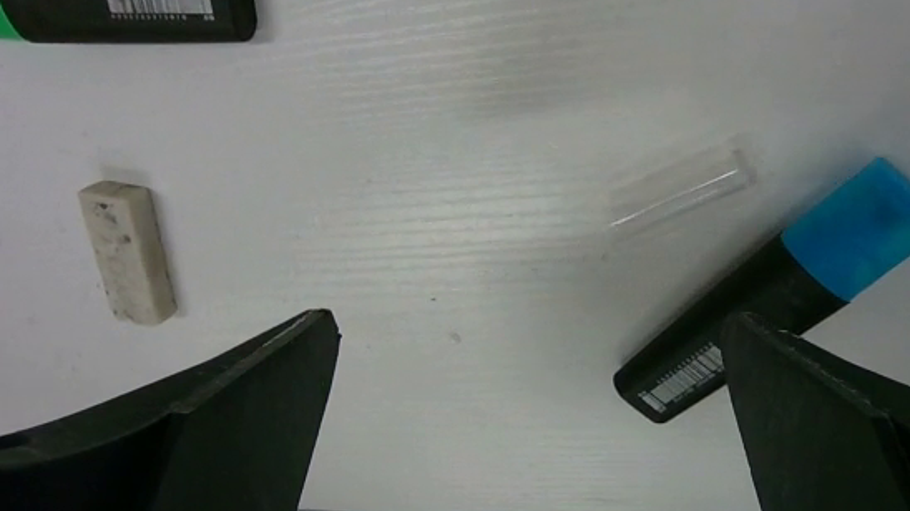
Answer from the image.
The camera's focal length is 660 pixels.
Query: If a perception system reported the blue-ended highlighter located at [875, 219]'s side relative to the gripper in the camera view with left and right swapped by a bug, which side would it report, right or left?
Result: left
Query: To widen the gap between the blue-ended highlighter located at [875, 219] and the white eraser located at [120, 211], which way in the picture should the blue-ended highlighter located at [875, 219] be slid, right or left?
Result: right
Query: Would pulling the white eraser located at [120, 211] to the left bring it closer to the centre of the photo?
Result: no
